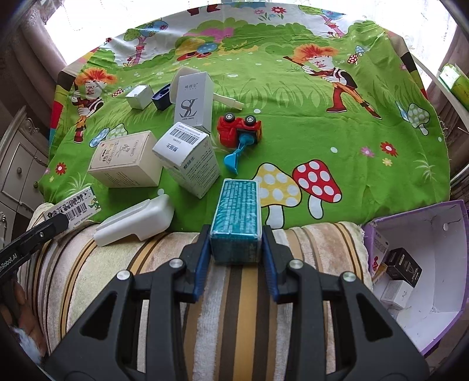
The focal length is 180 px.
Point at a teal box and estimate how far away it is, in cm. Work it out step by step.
Location: (237, 214)
Endpoints: (212, 221), (261, 223)
Span in pixels = √((261 − 212)² + (223 − 221)²) = 49 px
Actual span ≈ 3.1 cm
Depth = focal length × actual span / span in pixels = 180 × 3.1 / 49 = 11.4 cm
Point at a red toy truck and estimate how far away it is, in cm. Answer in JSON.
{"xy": [238, 128], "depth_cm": 20.3}
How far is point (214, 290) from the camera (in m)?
0.096
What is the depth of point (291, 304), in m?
0.086
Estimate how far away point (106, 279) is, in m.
0.097
